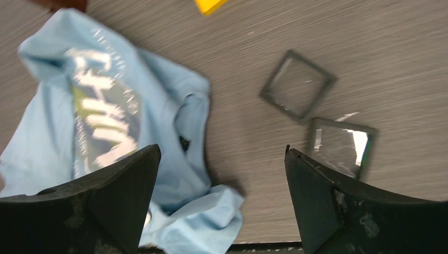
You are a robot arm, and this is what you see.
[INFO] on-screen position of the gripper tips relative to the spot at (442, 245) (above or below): above
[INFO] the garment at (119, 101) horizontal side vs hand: left
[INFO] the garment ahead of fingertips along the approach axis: 0.189 meters
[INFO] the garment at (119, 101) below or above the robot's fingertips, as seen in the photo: above
